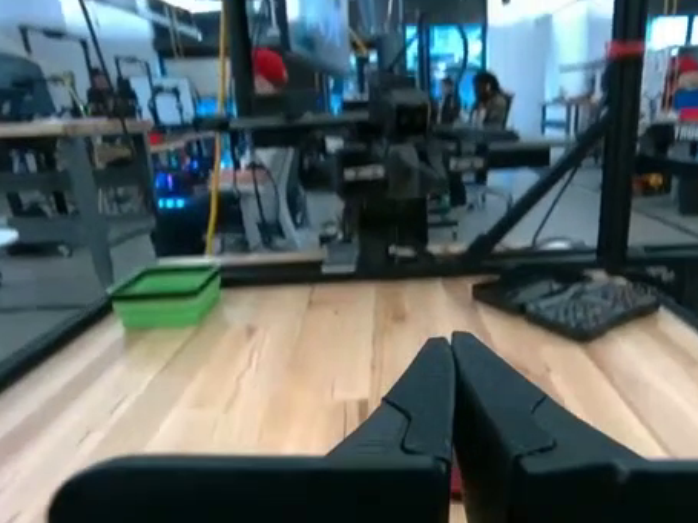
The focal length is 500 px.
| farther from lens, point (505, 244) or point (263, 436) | point (505, 244) |
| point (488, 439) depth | 0.07 m |
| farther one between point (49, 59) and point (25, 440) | point (49, 59) |
